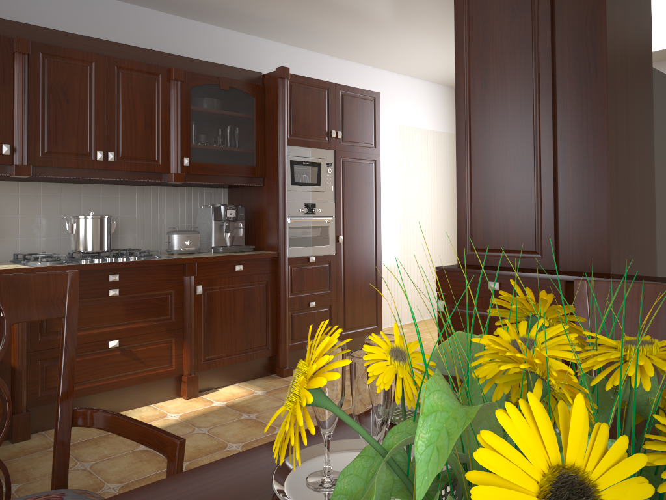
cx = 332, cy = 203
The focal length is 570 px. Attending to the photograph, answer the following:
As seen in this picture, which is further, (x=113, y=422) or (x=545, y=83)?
(x=545, y=83)

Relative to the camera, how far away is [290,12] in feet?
12.9

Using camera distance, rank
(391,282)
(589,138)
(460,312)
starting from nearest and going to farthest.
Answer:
(589,138) → (460,312) → (391,282)

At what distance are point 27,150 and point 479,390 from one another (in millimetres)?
3008

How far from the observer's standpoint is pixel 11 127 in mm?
2835

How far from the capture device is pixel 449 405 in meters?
0.30

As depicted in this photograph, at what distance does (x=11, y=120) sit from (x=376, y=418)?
9.42 ft

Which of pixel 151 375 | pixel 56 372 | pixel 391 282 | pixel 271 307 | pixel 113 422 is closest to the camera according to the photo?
pixel 113 422

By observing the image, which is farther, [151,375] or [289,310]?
[289,310]

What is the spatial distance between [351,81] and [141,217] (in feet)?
7.68

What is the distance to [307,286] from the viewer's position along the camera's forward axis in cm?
401

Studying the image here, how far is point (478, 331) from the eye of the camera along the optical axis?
8.48ft

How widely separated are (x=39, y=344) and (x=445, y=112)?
461 cm

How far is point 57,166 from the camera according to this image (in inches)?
117

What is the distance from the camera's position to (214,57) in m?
4.19

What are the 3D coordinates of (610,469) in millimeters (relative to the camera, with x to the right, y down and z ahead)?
(108, 103, 225)

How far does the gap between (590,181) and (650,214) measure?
510 millimetres

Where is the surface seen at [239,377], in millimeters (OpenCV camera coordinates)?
(-591, 1089, 3618)

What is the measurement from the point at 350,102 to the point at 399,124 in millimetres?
1393

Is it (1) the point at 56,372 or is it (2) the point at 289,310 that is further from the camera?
(2) the point at 289,310

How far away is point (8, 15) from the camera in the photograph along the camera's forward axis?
128 inches

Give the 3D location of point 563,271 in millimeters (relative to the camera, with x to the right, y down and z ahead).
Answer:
(983, 289, 2451)

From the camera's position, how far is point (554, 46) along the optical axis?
254 cm
